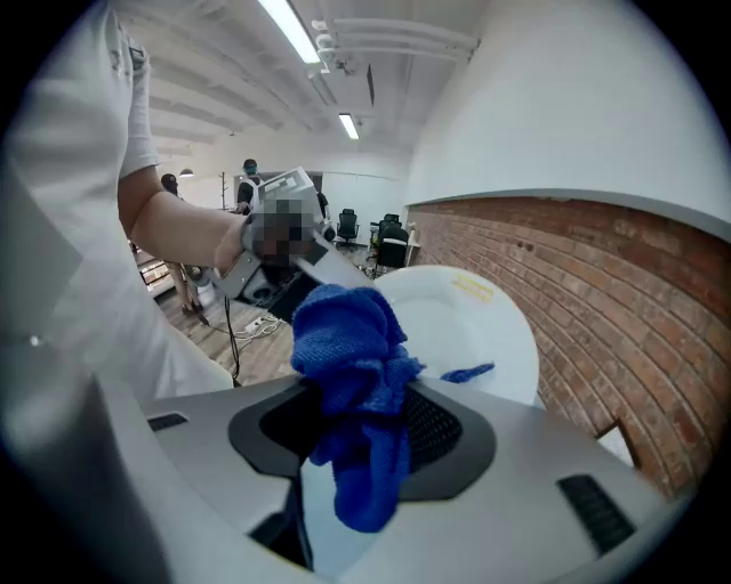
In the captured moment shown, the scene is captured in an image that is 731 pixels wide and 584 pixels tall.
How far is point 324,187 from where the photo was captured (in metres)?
4.566

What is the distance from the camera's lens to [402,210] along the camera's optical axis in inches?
180.31

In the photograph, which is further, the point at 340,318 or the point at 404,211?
the point at 404,211

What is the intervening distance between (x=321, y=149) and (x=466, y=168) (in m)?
4.775

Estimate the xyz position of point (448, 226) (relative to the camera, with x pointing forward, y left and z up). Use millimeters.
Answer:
(1631, -855, 670)

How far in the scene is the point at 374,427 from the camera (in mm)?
85

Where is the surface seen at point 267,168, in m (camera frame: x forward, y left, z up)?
(4.274, 3.036, 3.817)

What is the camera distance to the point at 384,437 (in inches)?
3.28

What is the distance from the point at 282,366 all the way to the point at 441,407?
1.531m

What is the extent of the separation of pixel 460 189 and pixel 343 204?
4301 millimetres

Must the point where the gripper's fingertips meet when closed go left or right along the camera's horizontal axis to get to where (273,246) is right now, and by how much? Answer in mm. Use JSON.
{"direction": "left", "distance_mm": 75}

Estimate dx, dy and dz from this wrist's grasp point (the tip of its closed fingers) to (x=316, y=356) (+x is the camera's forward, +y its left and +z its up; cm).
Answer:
(-2.2, 1.8, 1.9)

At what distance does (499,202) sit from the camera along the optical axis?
816mm

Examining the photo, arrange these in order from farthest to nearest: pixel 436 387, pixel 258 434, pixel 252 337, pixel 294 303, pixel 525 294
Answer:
pixel 252 337
pixel 525 294
pixel 294 303
pixel 436 387
pixel 258 434

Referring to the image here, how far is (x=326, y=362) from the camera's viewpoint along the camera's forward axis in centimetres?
8.4

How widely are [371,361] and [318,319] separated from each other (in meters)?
0.038

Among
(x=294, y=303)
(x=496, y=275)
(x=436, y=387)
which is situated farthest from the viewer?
(x=496, y=275)

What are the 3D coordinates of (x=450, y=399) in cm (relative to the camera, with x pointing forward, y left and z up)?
(6.8, -3.9, -5.1)

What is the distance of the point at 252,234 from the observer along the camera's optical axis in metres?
0.135

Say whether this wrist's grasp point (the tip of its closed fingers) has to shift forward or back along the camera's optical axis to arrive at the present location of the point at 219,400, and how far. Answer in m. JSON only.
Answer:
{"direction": "back", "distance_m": 0.051}

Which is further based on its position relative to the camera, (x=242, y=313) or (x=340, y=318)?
(x=242, y=313)

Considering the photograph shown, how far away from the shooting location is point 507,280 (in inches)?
29.15

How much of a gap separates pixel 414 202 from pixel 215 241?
343.8cm

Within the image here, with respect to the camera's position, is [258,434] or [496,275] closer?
[258,434]

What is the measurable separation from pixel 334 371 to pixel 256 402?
41 millimetres

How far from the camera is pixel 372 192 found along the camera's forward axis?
4508 millimetres

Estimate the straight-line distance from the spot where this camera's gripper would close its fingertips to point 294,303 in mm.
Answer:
111
